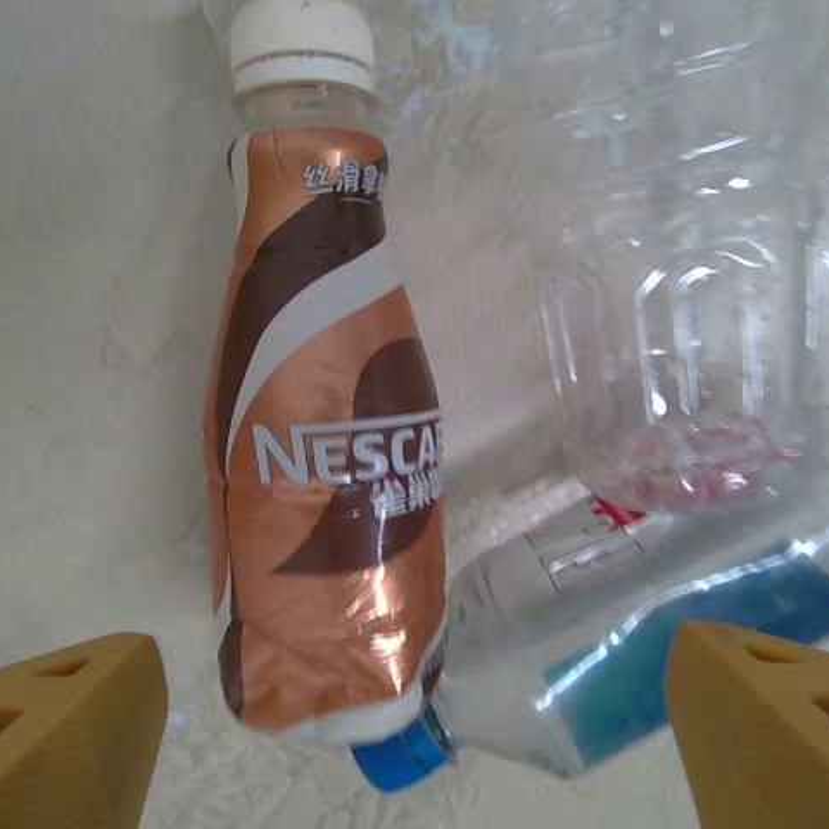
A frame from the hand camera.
Question: Determine the distance from the blue cap at 394,764 to the brown-label bottle at 320,422.
Answer: The Euclidean distance from the blue cap at 394,764 to the brown-label bottle at 320,422 measures 10.2 cm.

Question: Report the depth value at the brown-label bottle.
Answer: The brown-label bottle has a depth from the camera of 14.0 cm.

Question: To grasp the brown-label bottle, what opening width is needed?
Answer: From the image, the width of the brown-label bottle is estimated at 5.2 cm.

Question: What's your best estimate of how long the brown-label bottle is?
Answer: The physical length of the brown-label bottle comes to roughly 13.4 cm.

Question: How far does the blue cap lie from the point of view of this shot?
Answer: The blue cap appears at a camera distance of 18.0 cm.

